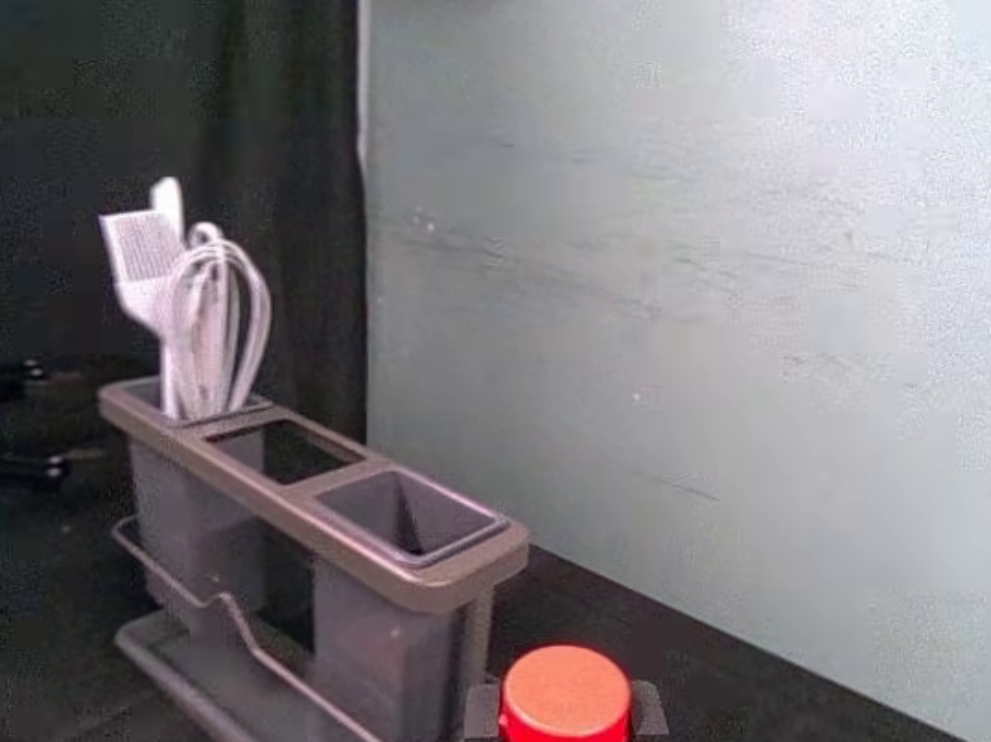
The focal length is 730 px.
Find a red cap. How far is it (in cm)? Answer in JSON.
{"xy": [564, 718], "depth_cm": 13.3}
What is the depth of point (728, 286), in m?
0.742
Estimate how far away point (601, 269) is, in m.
0.819
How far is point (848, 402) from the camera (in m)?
0.710
